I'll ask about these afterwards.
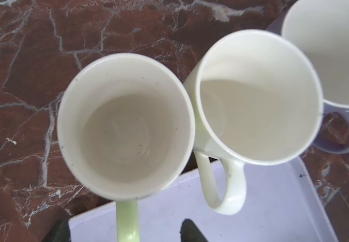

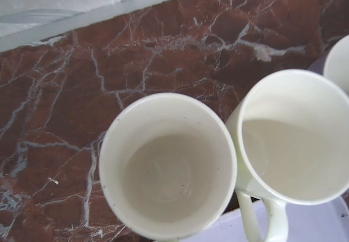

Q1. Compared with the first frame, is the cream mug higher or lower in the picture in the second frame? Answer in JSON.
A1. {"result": "lower"}

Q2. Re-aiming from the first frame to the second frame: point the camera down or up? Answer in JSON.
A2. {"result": "up"}

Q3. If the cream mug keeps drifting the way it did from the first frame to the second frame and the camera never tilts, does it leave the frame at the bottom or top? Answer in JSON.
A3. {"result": "bottom"}

